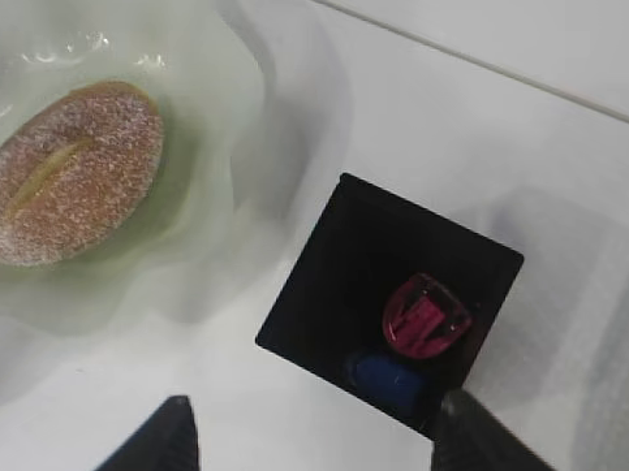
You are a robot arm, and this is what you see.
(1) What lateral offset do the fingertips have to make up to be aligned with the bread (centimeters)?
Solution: 10.7 cm to the left
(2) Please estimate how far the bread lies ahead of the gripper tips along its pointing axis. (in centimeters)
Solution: 19.6 cm
